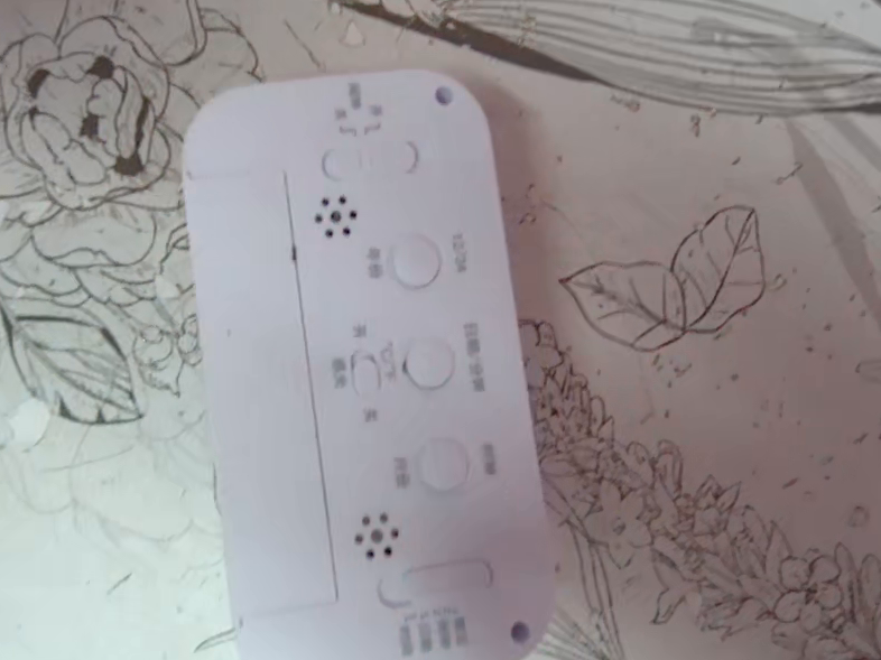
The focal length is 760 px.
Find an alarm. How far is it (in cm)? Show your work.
Pixel: (362, 379)
Edge pixels: (206, 403), (523, 363)
Size in the image = sqrt((523 - 206)**2 + (403 - 363)**2) = 320 px
True size ~ 7.5 cm
Distance from the camera = focal length * true size / size in the image = 760 * 7.5 / 320 = 17.8 cm
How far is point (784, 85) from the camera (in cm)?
24.1
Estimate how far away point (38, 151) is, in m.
0.222
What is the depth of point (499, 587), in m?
0.175
